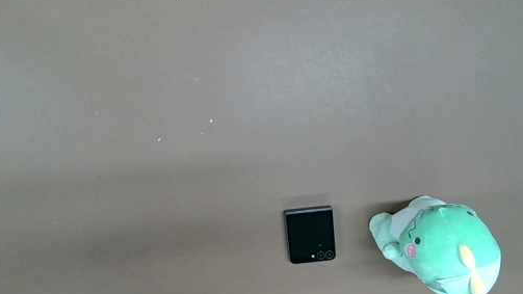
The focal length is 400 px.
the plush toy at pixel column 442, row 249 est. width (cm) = 10.0
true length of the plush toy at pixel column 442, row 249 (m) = 0.154
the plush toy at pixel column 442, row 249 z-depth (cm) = 44.0
